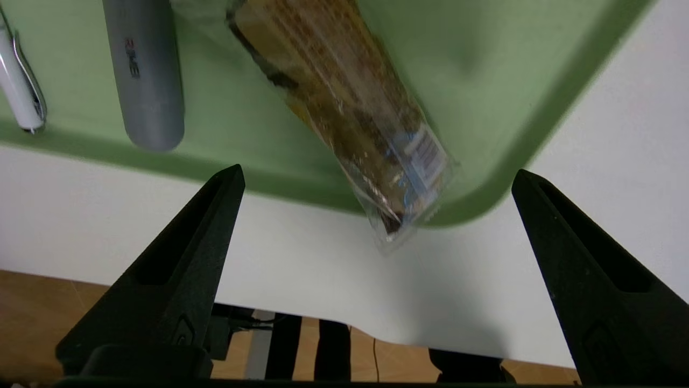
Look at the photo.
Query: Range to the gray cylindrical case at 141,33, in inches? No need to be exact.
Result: ~5in
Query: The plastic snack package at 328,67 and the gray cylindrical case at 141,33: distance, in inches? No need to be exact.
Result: ~3in
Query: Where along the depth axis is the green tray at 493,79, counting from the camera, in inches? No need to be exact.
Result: ~6in
